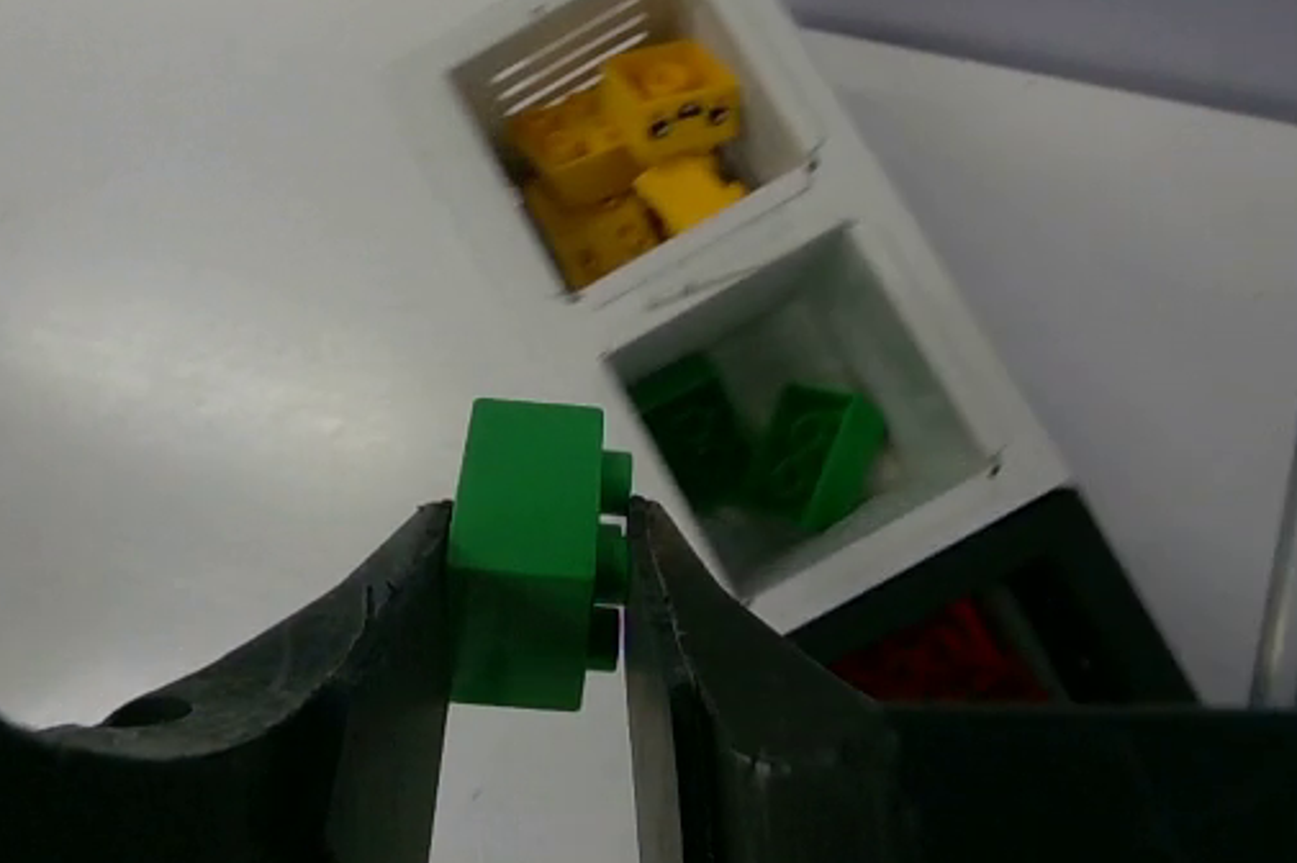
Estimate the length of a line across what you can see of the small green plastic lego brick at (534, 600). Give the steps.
Physical size ≈ 4.3 cm
Edges: (527, 707), (549, 405)
Apparent size = √((549 - 527)² + (707 - 405)²) = 303 px
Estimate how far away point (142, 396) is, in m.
0.413
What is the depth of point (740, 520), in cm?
36.1
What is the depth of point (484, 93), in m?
0.301
